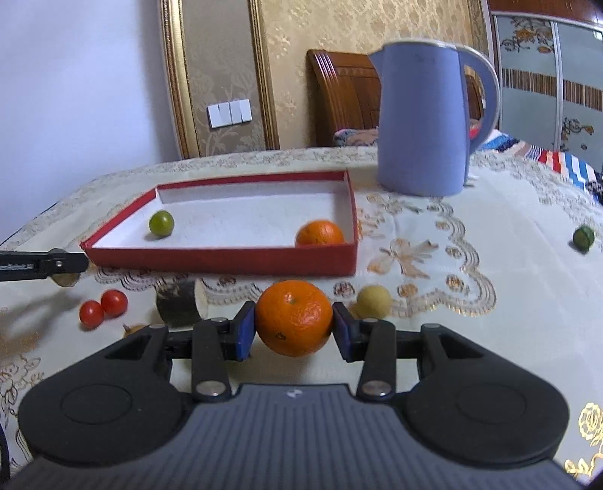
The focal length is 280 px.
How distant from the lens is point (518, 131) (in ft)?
7.90

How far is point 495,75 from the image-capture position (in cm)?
29.4

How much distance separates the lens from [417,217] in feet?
1.08

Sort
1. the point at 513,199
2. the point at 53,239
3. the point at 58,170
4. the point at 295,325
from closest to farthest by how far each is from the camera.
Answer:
the point at 295,325, the point at 513,199, the point at 53,239, the point at 58,170

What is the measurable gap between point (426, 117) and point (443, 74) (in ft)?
0.24

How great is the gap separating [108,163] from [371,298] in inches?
43.90

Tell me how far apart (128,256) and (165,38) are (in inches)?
37.44

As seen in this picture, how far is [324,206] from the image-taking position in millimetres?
372

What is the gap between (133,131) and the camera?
0.90 m

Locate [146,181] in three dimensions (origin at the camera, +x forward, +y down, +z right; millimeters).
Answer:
(612, -158, -384)

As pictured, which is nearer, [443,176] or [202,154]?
[443,176]

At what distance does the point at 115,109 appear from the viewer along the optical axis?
819mm

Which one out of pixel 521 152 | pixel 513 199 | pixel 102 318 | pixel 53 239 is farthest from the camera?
pixel 521 152

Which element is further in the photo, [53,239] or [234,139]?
[234,139]

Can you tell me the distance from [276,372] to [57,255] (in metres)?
0.21

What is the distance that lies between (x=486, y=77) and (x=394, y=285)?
362 millimetres

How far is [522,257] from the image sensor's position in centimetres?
23.8

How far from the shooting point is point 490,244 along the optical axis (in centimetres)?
26.5

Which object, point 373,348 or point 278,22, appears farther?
point 278,22

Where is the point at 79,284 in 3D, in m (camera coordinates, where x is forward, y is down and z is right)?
(0.266, 0.051, -0.273)

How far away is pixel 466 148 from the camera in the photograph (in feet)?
1.20

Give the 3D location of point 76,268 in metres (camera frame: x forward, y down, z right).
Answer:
(0.201, 0.023, -0.209)

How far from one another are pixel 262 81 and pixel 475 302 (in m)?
1.14
